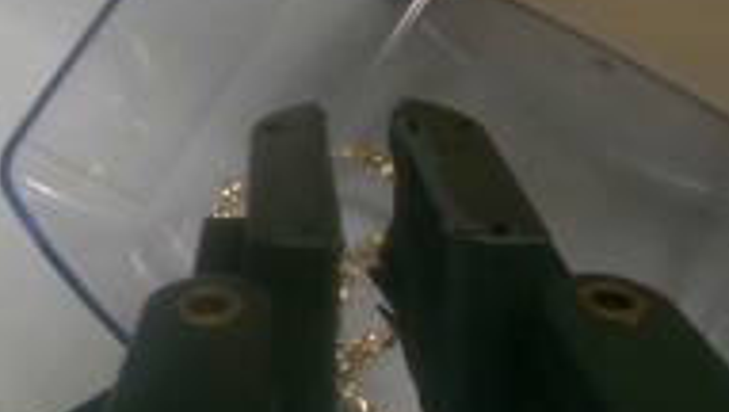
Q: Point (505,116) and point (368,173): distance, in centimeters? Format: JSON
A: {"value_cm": 3.3}
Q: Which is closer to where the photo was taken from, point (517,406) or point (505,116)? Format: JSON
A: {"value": "point (517,406)"}
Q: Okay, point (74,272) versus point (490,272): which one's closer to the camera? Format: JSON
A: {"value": "point (490,272)"}
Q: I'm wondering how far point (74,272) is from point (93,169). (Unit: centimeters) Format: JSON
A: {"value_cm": 2.2}
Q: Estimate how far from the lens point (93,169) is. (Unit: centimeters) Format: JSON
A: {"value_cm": 16.8}
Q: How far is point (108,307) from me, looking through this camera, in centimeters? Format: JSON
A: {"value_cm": 15.8}
